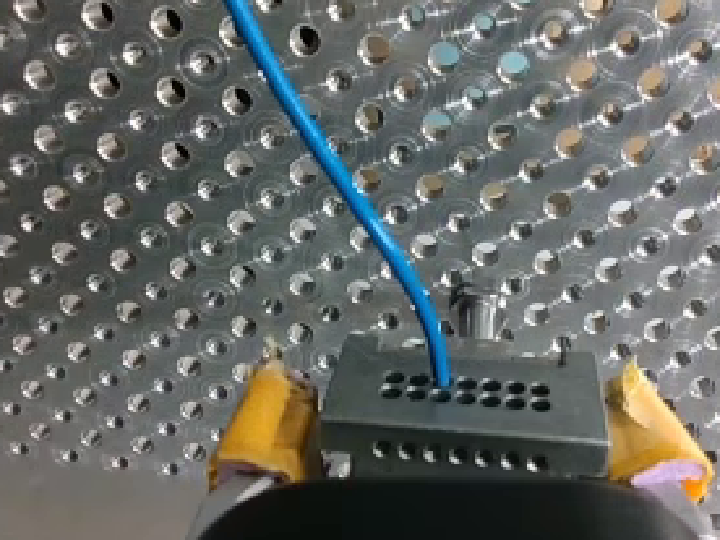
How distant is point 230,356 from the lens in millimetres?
288

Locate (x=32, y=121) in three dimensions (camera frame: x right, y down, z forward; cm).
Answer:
(-10.1, -4.6, 25.7)

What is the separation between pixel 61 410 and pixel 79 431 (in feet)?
0.035

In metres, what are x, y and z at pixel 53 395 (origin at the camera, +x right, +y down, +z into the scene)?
(-0.115, 0.047, 0.310)

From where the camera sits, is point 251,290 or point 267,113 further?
point 251,290

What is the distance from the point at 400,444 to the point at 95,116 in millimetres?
176

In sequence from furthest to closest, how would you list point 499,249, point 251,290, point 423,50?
point 251,290
point 499,249
point 423,50

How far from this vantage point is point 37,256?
0.921 ft

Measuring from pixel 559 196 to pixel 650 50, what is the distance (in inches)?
1.96

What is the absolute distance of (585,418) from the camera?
0.117 metres

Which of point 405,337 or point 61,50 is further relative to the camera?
point 405,337

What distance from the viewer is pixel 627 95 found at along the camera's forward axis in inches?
8.70

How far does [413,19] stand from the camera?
222mm

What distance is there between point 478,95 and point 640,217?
63 millimetres

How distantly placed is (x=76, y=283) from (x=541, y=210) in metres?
0.161

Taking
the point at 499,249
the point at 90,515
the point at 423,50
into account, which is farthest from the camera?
the point at 90,515

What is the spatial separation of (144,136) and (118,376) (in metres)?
0.096

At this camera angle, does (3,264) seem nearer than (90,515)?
Yes

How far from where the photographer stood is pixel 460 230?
0.250 meters

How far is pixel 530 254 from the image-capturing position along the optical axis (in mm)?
250

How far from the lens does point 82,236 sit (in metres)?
0.274

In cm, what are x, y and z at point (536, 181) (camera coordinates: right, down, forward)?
(5.4, -2.7, 23.8)

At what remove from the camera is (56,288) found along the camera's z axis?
286mm
